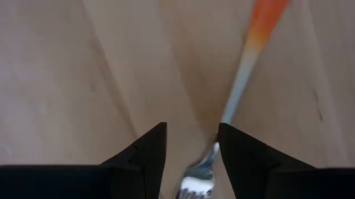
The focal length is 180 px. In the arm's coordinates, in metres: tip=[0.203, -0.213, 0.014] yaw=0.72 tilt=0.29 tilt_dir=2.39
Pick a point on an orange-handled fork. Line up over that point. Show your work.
Orange-handled fork: at (244, 73)
Where the gripper would land: (193, 124)
Offset right in the picture ≈ 0.037 m
Offset up in the picture ≈ 0.038 m
Picture right, in the arm's axes = (cos(yaw), sin(yaw)) = (cos(0.72), sin(0.72)) = (0.752, 0.659)
Picture up, in the arm's axes = (-sin(yaw), cos(yaw)) = (-0.659, 0.752)
Move = offset right * picture right + offset up * picture up = 0.037 * (0.752, 0.659) + 0.038 * (-0.659, 0.752) = (0.003, 0.053) m
Target = tip + move = (0.203, -0.213) + (0.003, 0.053) = (0.206, -0.160) m
Distance to move = sqrt(0.003^2 + 0.053^2) = 0.053 m
Lined up to begin with (within 0.02 m)? 0.053 >= 0.02, so no
